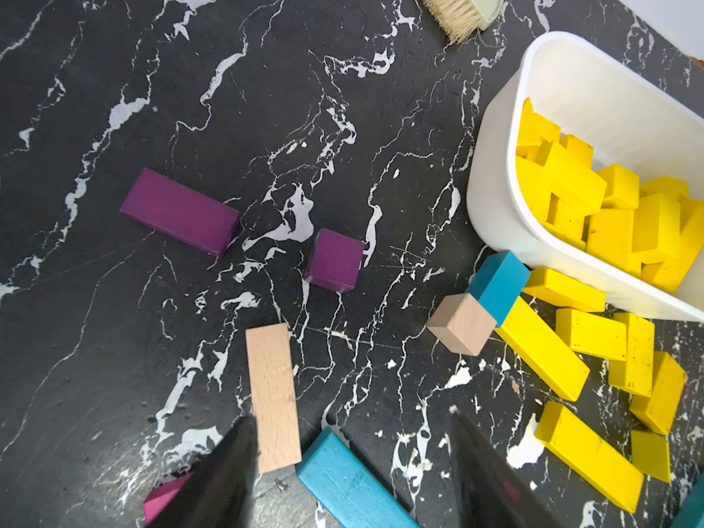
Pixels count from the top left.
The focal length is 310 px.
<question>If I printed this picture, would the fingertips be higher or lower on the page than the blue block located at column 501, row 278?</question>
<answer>Lower</answer>
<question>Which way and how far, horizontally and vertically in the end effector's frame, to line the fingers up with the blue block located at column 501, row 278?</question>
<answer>Right by 10.5 centimeters; down by 2.9 centimeters</answer>
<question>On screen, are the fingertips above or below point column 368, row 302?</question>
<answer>Below</answer>
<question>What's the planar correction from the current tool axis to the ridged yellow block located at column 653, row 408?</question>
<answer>Right by 24.7 centimeters; down by 13.6 centimeters</answer>
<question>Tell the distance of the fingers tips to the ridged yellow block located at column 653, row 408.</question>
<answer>30.5 centimeters</answer>
